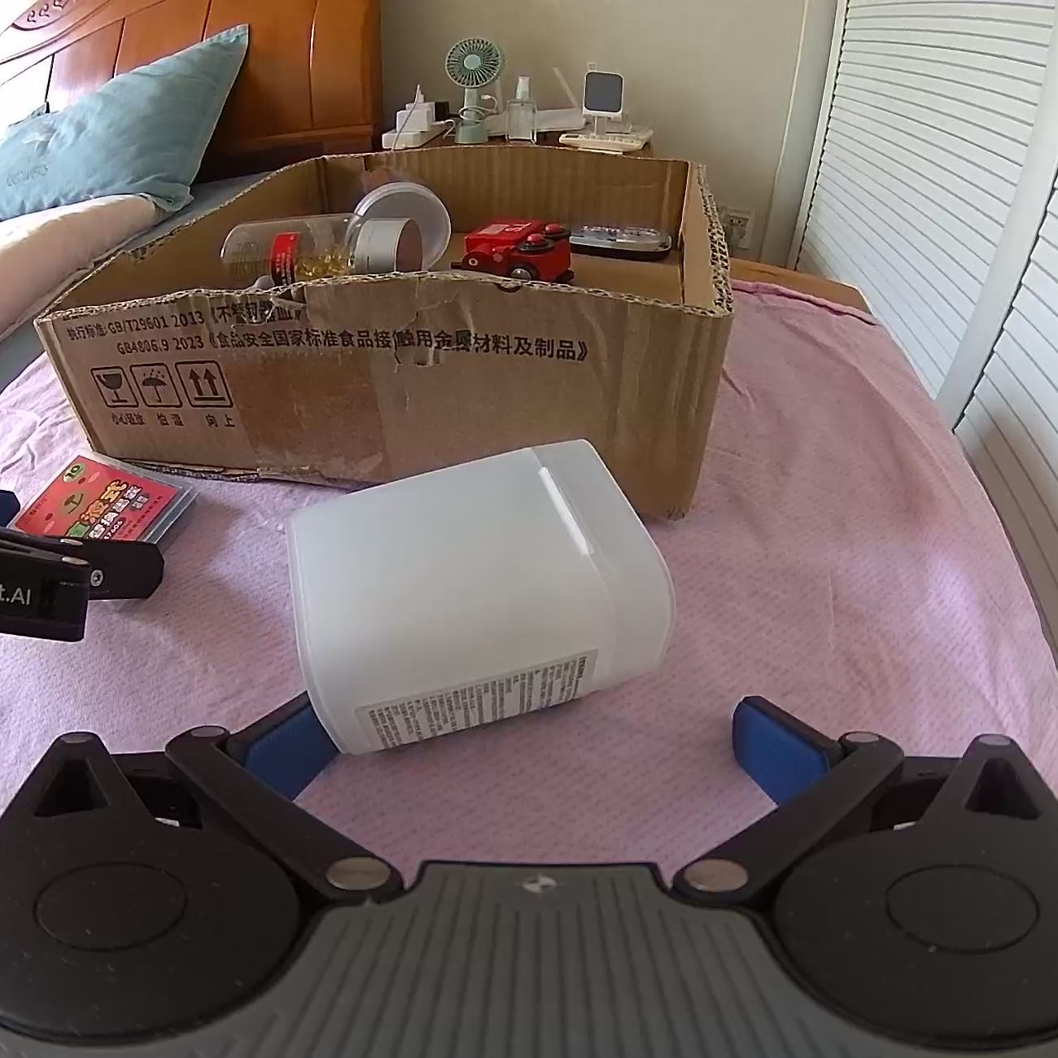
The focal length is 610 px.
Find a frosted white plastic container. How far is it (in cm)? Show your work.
Location: (477, 593)
Edges: (297, 641), (655, 545)
Apparent size = √((655 - 297)² + (641 - 545)²) = 371 px
Actual size ≈ 8.1 cm
Depth = focal length · actual size / apparent size = 610 · 8.1 / 371 = 13.3 cm
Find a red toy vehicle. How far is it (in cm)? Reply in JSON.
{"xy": [519, 247], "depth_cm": 25.5}
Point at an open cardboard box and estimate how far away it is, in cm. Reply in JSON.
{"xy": [413, 391], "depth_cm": 16.6}
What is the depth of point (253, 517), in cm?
19.5
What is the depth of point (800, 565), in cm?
18.5
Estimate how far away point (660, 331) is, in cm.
14.0
